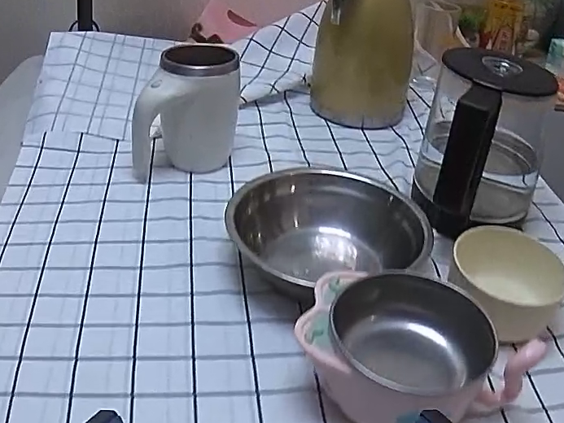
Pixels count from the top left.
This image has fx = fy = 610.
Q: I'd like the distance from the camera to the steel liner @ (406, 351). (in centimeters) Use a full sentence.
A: The steel liner @ (406, 351) has a depth from the camera of 46.1 centimeters.
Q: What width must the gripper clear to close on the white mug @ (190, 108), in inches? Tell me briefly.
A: The true width of the white mug @ (190, 108) is 4.7 inches.
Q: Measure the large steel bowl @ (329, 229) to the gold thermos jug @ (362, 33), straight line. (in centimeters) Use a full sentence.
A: The vector from the large steel bowl @ (329, 229) to the gold thermos jug @ (362, 33) has a length of 31.8 centimeters.
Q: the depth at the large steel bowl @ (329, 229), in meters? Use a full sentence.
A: Measured from the camera, the large steel bowl @ (329, 229) is 0.605 meters away.
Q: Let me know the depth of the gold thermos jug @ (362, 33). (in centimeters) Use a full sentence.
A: The distance between the lens and the gold thermos jug @ (362, 33) is 75.4 centimeters.
